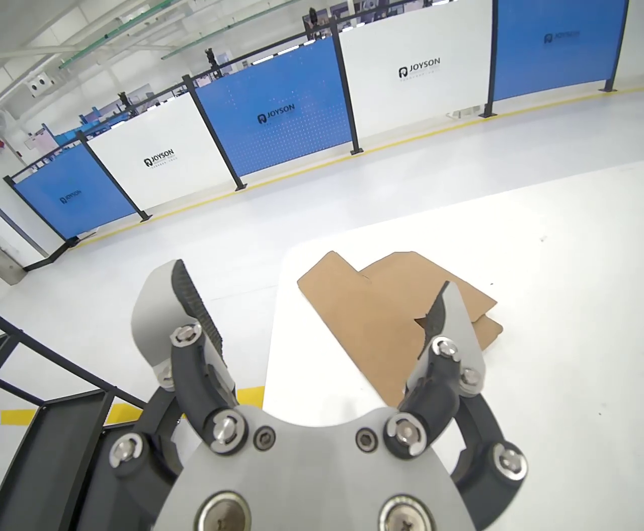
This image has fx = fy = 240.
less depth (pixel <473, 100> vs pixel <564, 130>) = pixel <564, 130>
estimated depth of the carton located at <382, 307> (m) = 0.3
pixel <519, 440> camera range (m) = 0.2
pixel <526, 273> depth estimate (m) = 0.3
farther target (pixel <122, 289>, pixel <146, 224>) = pixel <146, 224>
